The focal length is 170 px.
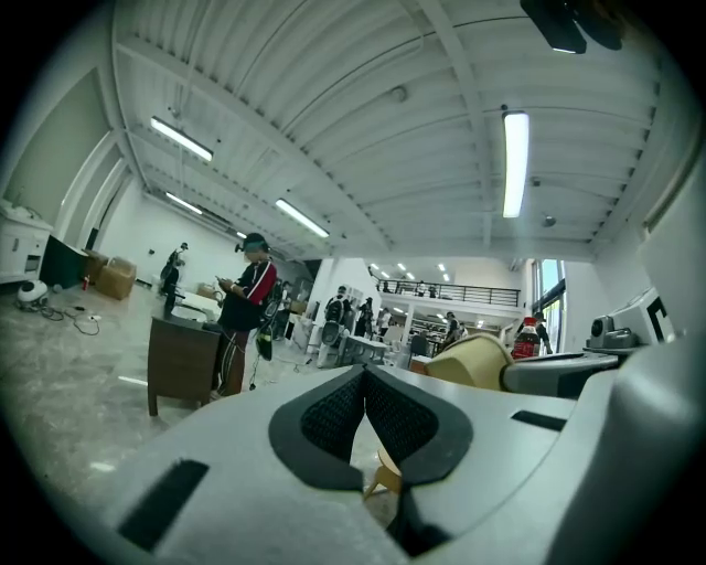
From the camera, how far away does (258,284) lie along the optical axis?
120.2cm

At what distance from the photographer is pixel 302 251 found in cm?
501.3

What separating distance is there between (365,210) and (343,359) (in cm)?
275.1

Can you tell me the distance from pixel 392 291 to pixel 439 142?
479.1 cm

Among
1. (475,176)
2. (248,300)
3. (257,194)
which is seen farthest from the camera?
(257,194)

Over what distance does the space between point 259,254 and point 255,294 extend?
39.0 cm

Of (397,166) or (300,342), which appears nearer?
(397,166)

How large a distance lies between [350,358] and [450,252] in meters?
2.698

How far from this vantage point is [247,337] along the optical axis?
1.283 meters

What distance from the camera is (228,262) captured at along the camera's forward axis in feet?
14.912

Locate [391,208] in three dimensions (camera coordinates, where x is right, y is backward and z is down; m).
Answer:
(0.531, -2.441, -1.157)

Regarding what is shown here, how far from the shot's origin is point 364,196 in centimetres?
235.9

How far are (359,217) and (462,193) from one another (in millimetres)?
1599

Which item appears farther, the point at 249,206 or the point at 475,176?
the point at 249,206

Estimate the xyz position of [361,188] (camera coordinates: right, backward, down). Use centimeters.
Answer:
(6.3, -219.6, -134.6)

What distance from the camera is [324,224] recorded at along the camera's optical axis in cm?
345.5

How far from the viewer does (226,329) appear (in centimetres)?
115.2

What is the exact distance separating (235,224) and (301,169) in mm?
3627

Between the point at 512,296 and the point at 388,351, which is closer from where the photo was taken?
the point at 388,351

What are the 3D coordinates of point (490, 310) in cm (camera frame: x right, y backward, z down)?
(466.0, -489.3, 99.0)

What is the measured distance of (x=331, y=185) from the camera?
85.01 inches

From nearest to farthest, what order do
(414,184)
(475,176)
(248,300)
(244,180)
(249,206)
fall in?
1. (248,300)
2. (475,176)
3. (414,184)
4. (244,180)
5. (249,206)

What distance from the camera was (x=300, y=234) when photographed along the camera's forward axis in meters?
4.107
